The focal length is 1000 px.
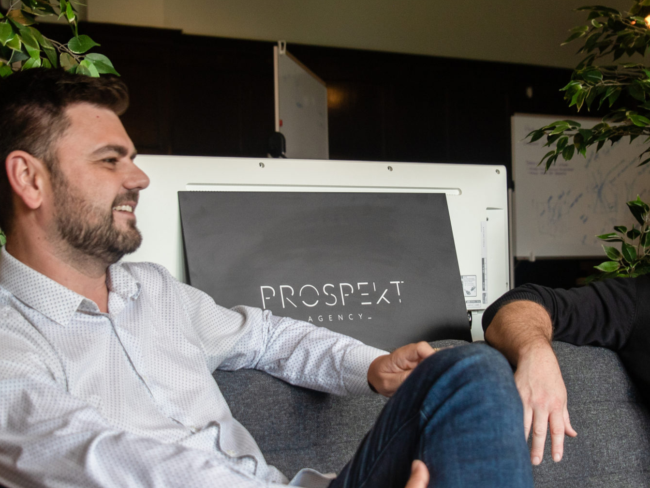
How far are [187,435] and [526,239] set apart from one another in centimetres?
605

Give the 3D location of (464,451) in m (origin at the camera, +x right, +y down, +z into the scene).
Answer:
(0.17, 0.25, 1.19)

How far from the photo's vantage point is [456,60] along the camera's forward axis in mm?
7445

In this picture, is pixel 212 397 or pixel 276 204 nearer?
pixel 212 397

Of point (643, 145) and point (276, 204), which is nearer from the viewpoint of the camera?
point (276, 204)

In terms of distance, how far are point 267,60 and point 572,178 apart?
241 cm

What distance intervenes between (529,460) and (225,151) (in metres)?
5.61

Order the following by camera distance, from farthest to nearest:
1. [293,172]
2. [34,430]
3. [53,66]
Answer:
[293,172], [53,66], [34,430]

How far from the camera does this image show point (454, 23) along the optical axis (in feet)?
24.8

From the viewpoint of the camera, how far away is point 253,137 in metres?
6.87

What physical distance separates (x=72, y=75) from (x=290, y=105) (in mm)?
1660

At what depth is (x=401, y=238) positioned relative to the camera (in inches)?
92.2

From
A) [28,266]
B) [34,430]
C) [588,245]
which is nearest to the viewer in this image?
[34,430]

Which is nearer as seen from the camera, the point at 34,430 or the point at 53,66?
the point at 34,430

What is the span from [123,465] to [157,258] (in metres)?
1.02

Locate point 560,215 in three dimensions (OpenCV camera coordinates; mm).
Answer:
(1759, -214, 7406)

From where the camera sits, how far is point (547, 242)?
7.35m

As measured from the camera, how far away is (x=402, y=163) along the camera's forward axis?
96.1 inches

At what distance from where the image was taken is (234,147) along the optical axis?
678cm

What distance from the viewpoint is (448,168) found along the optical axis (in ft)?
8.15

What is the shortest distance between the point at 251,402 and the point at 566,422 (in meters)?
0.54

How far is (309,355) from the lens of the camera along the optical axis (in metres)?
1.73

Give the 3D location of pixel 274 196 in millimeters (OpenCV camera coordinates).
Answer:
(-109, -105, 2259)
